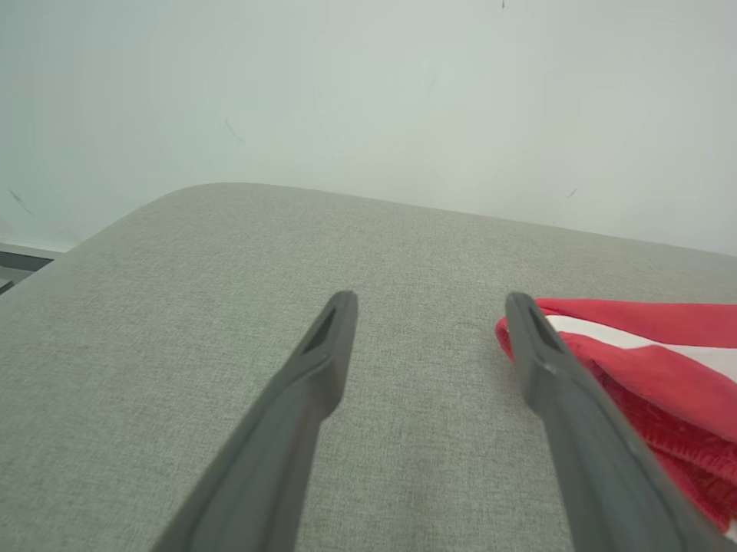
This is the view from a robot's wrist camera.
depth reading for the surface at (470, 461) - 0.192 metres
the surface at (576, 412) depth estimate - 0.065 metres
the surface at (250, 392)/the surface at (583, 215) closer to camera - The surface at (250, 392)
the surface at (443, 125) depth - 0.598 metres
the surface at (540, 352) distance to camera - 0.078 metres
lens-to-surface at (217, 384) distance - 0.232 metres
